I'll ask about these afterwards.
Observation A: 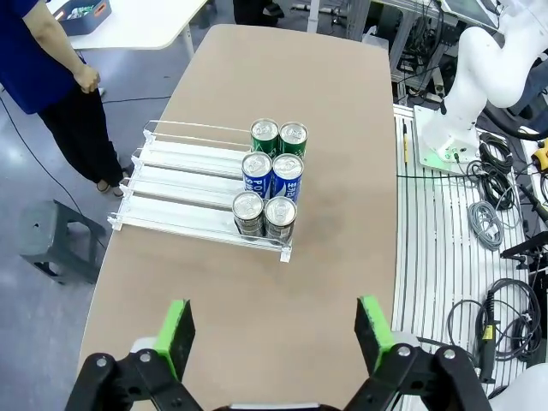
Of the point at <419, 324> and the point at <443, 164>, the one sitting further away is the point at <443, 164>.
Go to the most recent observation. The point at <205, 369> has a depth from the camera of 50 cm.
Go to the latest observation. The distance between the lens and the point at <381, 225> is 63 cm.
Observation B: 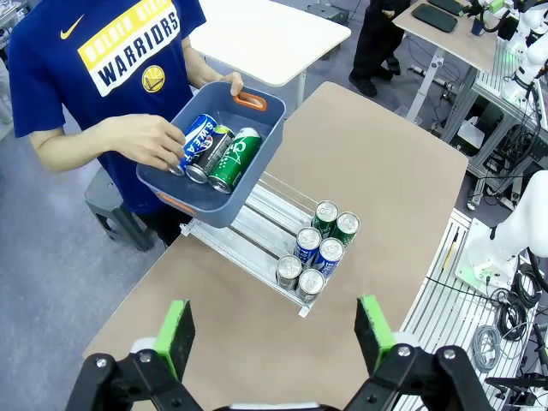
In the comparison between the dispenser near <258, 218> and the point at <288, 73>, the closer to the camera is the dispenser near <258, 218>.
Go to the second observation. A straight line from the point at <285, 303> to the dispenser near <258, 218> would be 23 cm long.
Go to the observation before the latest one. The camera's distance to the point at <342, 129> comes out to 73 cm.
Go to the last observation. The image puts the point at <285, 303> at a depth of 71 cm.
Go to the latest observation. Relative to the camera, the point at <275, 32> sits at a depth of 125 cm.
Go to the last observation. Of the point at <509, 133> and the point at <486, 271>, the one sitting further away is the point at <509, 133>.
